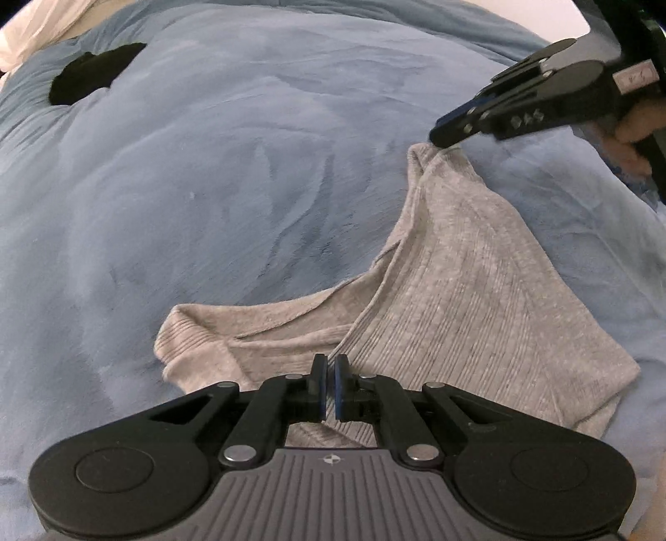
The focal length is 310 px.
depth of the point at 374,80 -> about 285 millimeters
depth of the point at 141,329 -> about 180 millimeters
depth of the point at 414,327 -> about 176 millimeters
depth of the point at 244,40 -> about 354 millimeters
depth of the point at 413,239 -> about 197 millimeters
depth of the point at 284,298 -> about 193 millimeters
